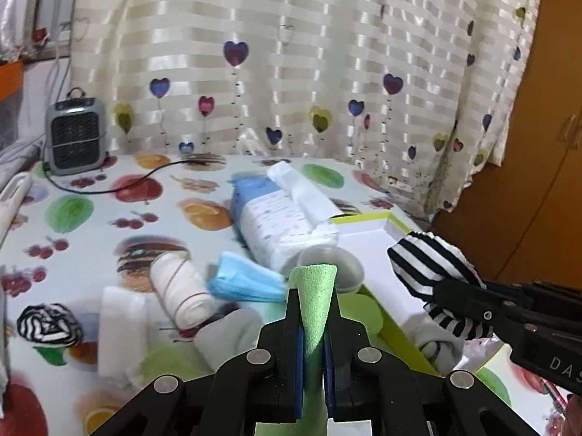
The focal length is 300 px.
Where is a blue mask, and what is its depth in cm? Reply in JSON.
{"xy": [247, 283], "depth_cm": 27.9}
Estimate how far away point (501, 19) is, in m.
0.66
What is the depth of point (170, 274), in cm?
25.6
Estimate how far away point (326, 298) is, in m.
0.10
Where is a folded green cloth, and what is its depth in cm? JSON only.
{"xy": [312, 293], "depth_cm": 10.1}
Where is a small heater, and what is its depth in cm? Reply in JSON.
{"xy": [75, 135], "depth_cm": 37.9}
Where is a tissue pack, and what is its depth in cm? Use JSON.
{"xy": [276, 220], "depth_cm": 33.5}
